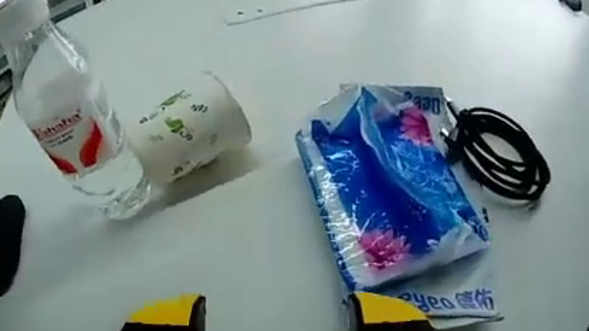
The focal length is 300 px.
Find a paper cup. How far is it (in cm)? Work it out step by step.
Pixel: (200, 121)
Edge pixels: (171, 95), (205, 164)
Apparent size = √((205 − 171)² + (164 − 95)²) = 77 px
Real size ≈ 5.6 cm
Depth = focal length × real size ÷ apparent size = 300 × 5.6 ÷ 77 = 21.8 cm
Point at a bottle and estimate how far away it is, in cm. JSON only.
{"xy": [61, 102], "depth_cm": 13.0}
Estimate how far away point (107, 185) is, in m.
0.180
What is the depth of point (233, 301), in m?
0.170
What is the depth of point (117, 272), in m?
0.184
